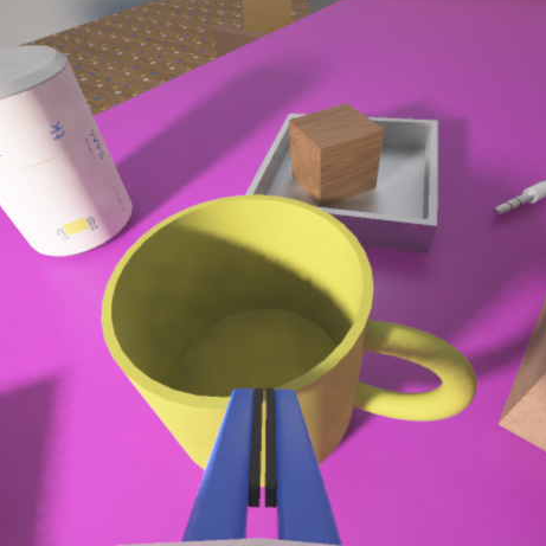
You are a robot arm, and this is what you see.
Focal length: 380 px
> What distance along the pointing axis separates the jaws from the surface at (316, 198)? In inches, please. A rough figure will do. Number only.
7
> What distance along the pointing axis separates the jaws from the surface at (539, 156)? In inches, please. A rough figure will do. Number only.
8
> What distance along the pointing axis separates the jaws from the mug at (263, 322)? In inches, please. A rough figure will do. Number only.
4
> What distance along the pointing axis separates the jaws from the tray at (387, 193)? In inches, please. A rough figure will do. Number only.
7
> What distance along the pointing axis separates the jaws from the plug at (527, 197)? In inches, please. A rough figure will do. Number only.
6
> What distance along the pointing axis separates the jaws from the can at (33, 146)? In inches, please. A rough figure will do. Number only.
5
